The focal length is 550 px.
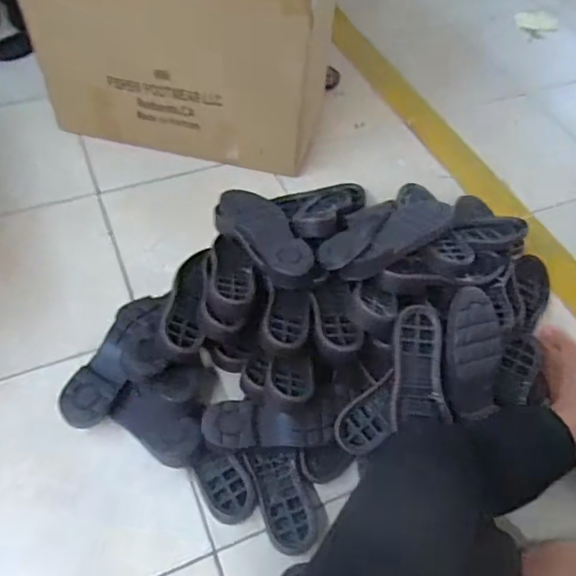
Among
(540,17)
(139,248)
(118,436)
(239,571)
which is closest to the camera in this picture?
(239,571)

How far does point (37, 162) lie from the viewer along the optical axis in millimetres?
1410

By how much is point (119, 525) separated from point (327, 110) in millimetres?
1096

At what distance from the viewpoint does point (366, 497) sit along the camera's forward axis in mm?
797

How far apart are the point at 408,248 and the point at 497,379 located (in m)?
0.27

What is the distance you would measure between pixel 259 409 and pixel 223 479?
11.9cm

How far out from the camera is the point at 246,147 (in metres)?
1.20

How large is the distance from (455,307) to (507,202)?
1.798 feet

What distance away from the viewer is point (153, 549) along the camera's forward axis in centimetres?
80.2

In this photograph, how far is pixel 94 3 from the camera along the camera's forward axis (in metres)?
1.07

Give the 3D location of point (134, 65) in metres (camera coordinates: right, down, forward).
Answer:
(-0.319, -0.461, 1.137)

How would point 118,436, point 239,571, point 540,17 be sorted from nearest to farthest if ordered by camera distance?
point 239,571, point 118,436, point 540,17

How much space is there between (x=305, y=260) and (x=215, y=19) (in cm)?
52.8

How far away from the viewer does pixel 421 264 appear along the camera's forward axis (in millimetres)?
933

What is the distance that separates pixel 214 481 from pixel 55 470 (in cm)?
24.8

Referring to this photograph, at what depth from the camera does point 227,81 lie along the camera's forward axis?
44.61 inches

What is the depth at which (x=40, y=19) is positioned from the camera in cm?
108.0

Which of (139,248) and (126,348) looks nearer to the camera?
(126,348)

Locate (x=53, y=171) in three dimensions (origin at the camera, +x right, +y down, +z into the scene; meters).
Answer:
(-0.606, -0.300, 1.413)

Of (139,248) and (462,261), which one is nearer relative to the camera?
(462,261)

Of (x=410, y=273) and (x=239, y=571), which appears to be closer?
(x=239, y=571)

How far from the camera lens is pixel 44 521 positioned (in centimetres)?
80.7

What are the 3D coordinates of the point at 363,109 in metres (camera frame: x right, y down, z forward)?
(0.198, -0.470, 1.440)
